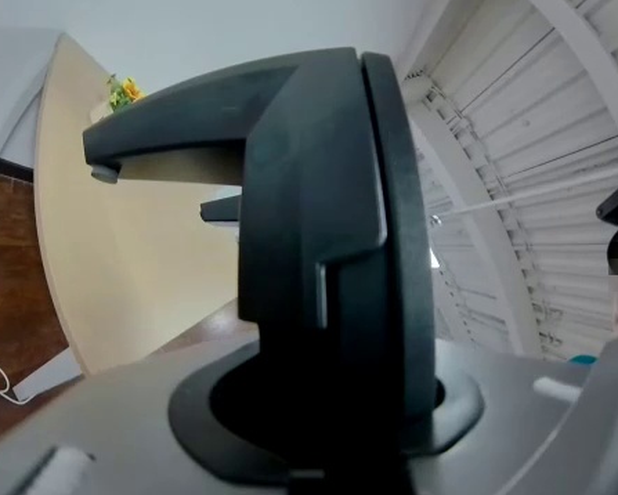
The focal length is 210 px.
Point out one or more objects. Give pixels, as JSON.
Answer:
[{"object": "telephone", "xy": [313, 238]}]

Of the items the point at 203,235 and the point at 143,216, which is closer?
the point at 143,216

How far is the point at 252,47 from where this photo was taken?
2.134 feet

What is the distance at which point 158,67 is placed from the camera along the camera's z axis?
1.721ft

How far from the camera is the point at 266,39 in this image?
63.5cm

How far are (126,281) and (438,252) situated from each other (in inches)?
139.65

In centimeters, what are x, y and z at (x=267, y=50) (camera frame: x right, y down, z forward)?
(-19.5, -87.8, 69.7)

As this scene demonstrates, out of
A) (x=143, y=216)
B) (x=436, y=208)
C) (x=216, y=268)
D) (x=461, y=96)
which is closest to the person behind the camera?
(x=143, y=216)

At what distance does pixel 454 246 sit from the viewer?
8.222 feet

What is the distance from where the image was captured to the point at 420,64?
3.900 feet

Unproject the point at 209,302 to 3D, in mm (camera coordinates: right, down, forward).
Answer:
(-303, 170, 600)

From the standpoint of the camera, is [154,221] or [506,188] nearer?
[154,221]

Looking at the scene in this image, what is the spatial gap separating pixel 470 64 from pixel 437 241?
238.1 cm

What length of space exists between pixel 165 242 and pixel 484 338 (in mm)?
4310

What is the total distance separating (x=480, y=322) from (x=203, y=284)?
3.880m

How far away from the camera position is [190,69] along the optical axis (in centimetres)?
61.6

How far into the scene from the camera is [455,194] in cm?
158.3

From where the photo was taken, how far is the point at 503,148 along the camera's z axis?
1150 mm
